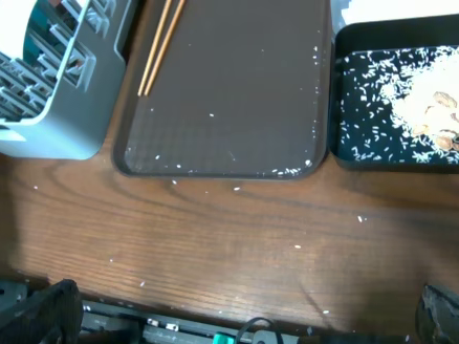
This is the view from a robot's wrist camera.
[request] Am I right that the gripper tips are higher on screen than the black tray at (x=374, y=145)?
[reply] No
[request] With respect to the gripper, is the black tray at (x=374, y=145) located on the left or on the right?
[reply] Right
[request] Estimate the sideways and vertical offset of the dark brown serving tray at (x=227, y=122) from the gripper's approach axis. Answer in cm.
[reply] Left: 2.5 centimeters, down: 3.9 centimeters
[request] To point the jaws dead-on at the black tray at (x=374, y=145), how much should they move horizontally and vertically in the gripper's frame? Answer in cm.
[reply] Right: 14.7 centimeters, down: 4.6 centimeters
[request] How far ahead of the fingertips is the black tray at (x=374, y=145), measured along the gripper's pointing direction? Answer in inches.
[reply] Approximately 11.9 inches
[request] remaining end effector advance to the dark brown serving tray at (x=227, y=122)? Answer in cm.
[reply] Approximately 38.1 centimeters
